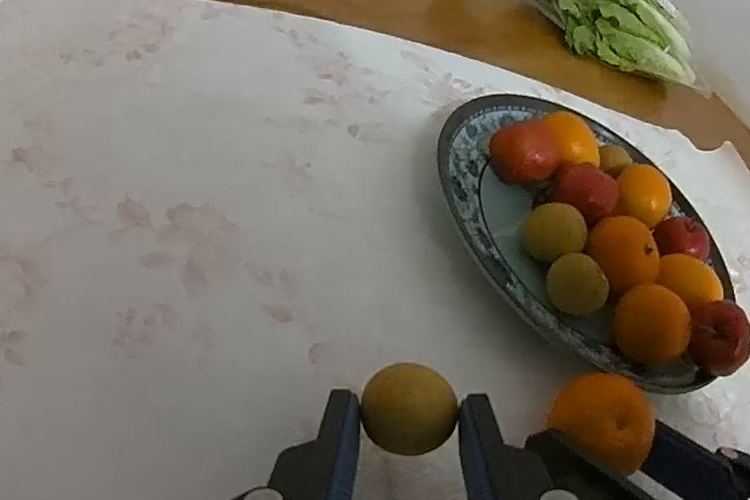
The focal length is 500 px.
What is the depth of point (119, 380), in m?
0.12
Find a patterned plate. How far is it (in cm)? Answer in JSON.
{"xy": [490, 211], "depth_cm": 21.1}
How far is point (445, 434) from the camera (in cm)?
11.9
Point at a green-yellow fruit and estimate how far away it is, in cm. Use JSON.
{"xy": [408, 403], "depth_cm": 11.5}
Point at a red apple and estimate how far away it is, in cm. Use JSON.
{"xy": [721, 330], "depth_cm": 16.9}
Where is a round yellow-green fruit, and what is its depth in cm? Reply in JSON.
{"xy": [577, 281], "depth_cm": 18.1}
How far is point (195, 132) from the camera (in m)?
0.19
